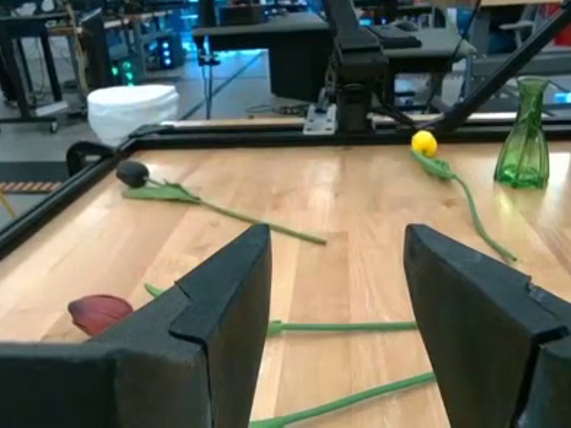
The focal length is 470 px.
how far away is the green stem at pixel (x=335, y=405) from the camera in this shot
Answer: It's about 29.0 cm away.
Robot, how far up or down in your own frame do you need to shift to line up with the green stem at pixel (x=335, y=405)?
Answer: 18.0 cm down relative to the gripper axis.
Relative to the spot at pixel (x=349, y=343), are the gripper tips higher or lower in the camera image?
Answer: The gripper tips are higher in the camera image.
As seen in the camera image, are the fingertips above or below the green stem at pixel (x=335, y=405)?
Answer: The fingertips appear above the green stem at pixel (x=335, y=405) in the camera image.
